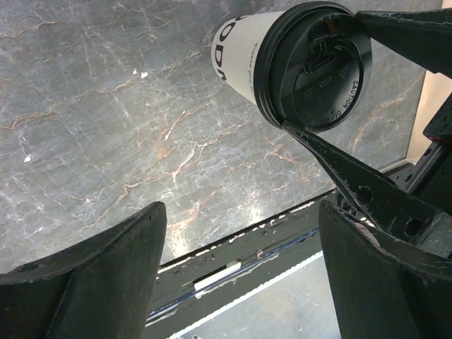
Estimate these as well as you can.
<question>The gripper tips — how far from the cup? Use cm. No need to be exact. Tell me briefly.</question>
<answer>10 cm in a straight line.</answer>
